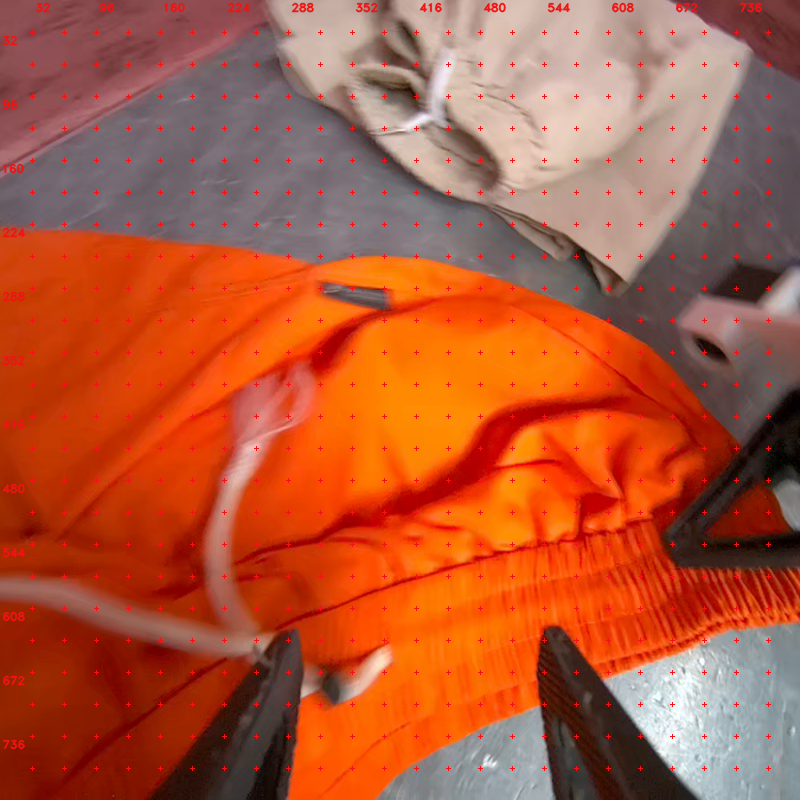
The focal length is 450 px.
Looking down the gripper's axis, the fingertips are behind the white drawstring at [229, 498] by 0.103 m.
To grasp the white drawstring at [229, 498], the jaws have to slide left.
